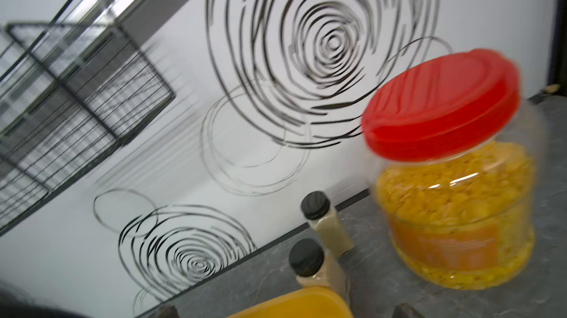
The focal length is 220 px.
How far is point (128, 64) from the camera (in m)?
0.273
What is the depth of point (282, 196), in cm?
45.1
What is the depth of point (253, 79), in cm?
33.5
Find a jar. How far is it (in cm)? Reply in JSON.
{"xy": [455, 139], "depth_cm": 14.6}
